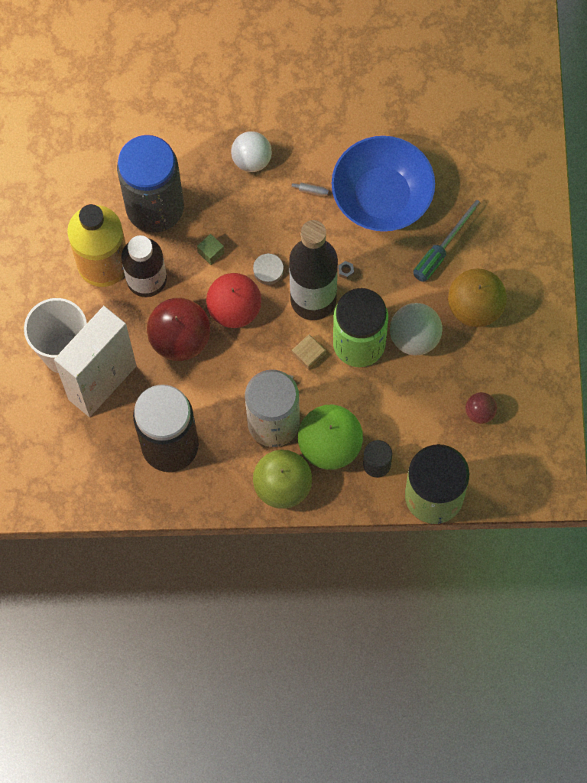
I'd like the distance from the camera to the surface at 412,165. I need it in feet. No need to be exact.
9ft
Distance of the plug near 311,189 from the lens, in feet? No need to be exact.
9ft
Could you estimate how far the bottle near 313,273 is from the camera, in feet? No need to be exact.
8ft
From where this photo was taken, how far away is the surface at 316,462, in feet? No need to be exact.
9ft
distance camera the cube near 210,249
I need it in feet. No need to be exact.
9ft
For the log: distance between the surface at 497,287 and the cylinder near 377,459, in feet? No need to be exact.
1ft
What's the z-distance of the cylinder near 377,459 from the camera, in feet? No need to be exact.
9ft
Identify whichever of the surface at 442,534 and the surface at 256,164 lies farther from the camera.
The surface at 442,534
